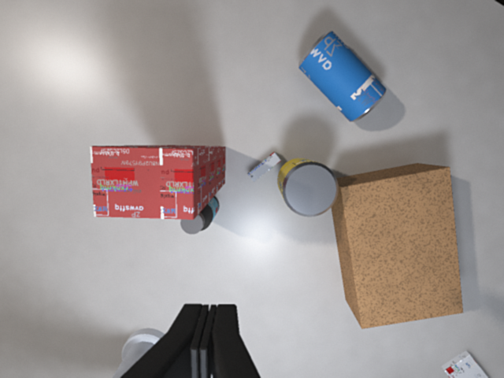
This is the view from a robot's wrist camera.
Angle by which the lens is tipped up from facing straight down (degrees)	9
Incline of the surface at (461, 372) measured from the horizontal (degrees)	0
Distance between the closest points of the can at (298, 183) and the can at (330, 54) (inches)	3.2
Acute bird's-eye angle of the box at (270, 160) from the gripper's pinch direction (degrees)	40
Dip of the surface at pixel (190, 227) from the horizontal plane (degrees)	0
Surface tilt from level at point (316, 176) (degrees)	0
